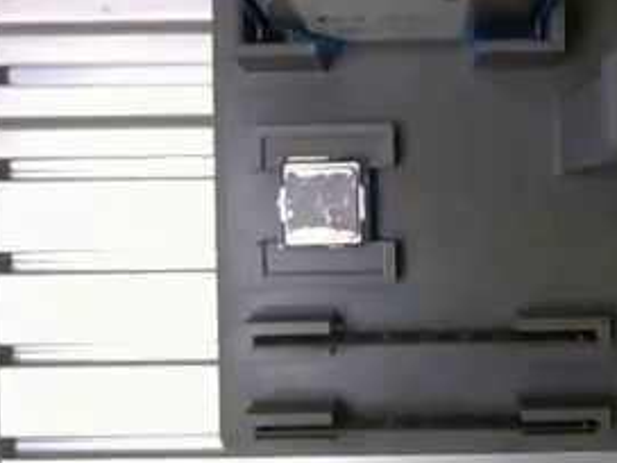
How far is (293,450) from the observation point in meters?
0.37

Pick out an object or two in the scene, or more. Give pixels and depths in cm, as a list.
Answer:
- gray holder [443,237]: 36.4 cm
- square silver CPU chip [323,200]: 35.8 cm

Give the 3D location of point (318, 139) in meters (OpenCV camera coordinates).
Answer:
(0.005, -0.037, 0.361)

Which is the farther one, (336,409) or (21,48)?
(21,48)

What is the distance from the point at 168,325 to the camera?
0.39 metres

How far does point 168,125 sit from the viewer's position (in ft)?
1.26

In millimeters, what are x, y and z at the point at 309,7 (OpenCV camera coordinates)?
(1, -77, 309)

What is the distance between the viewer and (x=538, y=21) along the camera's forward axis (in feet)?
1.06

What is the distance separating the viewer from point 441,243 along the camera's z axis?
364 mm

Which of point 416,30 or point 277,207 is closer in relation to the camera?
point 416,30

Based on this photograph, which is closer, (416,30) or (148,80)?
(416,30)

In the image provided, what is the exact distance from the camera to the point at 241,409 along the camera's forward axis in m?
0.38

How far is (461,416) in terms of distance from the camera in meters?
0.36

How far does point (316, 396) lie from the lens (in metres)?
0.37

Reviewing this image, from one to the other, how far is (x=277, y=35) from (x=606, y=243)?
0.16m

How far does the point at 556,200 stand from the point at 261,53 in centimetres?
13.2

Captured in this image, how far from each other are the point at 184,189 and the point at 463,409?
147mm

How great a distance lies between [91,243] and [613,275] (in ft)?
0.71
